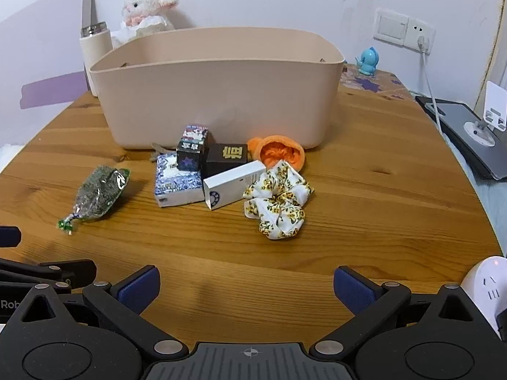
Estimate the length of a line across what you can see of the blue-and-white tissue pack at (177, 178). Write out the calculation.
Actual size ≈ 4.5 cm
Opposite edges: (155, 181), (200, 175)
Size in the image = sqrt((200 - 155)^2 + (181 - 175)^2) = 45 px
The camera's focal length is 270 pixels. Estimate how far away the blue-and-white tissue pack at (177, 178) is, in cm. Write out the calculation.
Distance from the camera = focal length * actual size / size in the image = 270 * 4.5 / 45 = 27.0 cm
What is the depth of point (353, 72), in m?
0.568
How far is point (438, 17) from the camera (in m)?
0.458
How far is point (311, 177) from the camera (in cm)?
29.6
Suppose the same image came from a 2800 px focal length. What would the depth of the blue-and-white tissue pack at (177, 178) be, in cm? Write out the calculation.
Distance from the camera = focal length * actual size / size in the image = 2800 * 4.5 / 45 = 280.0 cm
